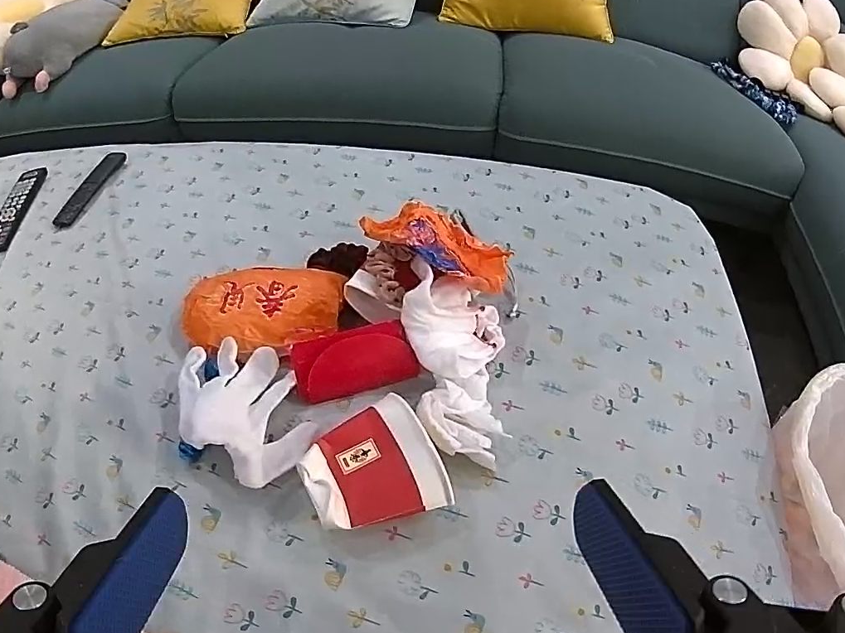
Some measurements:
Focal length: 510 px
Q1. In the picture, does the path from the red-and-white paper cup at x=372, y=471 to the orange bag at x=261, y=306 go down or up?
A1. Up.

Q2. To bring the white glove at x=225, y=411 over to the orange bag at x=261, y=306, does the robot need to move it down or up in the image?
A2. Up.

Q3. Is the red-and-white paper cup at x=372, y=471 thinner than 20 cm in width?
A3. Yep.

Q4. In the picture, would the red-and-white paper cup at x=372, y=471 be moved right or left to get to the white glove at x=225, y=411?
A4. Left.

